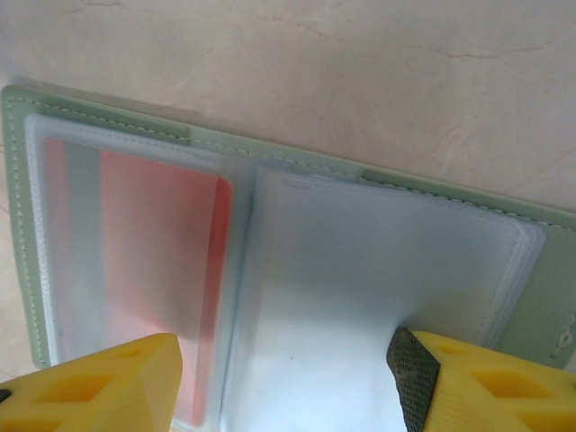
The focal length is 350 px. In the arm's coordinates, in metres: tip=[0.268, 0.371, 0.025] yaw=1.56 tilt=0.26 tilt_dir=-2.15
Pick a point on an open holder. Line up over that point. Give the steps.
Open holder: pixel (360, 297)
Going straight down, the gripper lands at: (292, 342)
Offset right in the image ≈ 0.017 m
Offset up in the image ≈ 0.016 m
Image right, in the arm's axes = (cos(yaw), sin(yaw)) = (cos(1.56), sin(1.56)) = (0.011, 1.000)
Image up, in the arm's axes = (-sin(yaw), cos(yaw)) = (-1.000, 0.011)
Move = offset right * image right + offset up * image up = 0.017 * (0.011, 1.000) + 0.016 * (-1.000, 0.011) = (-0.016, 0.017) m
New position = tip + move = (0.268, 0.371) + (-0.016, 0.017) = (0.252, 0.388) m
Distance to move = sqrt((-0.016)^2 + 0.017^2) = 0.023 m
Lined up to begin with (within 0.02 m)? 0.023 >= 0.02, so no
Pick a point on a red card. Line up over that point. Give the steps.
Red card: pixel (163, 270)
Going straight down, the gripper lands at: (292, 342)
Offset right in the image ≈ -0.040 m
Offset up in the image ≈ 0.016 m
Image right, in the arm's axes = (cos(yaw), sin(yaw)) = (cos(1.56), sin(1.56)) = (0.011, 1.000)
Image up, in the arm's axes = (-sin(yaw), cos(yaw)) = (-1.000, 0.011)
Move = offset right * image right + offset up * image up = -0.040 * (0.011, 1.000) + 0.016 * (-1.000, 0.011) = (-0.016, -0.040) m
New position = tip + move = (0.268, 0.371) + (-0.016, -0.040) = (0.252, 0.331) m
Distance to move = sqrt((-0.016)^2 + (-0.040)^2) = 0.043 m
Lined up to begin with (within 0.02 m)? 0.043 >= 0.02, so no
